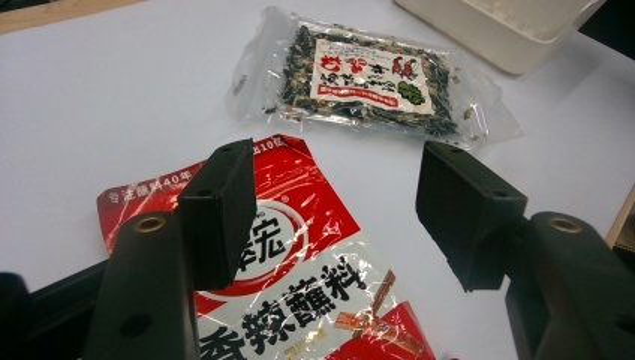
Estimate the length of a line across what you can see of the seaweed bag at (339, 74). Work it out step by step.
Physical size: about 27.0 cm
Endpoints: (240, 61), (500, 95)
Apparent size = sqrt((500 - 240)^2 + (95 - 61)^2) = 262 px
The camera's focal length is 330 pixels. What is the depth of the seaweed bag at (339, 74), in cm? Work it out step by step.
Depth = focal length * physical size / apparent size = 330 * 27.0 / 262 = 34.0 cm
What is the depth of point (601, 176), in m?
0.322
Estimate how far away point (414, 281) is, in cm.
22.8
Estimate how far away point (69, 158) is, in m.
0.241
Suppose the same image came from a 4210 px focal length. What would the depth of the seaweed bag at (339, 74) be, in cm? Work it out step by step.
Depth = focal length * physical size / apparent size = 4210 * 27.0 / 262 = 433.9 cm
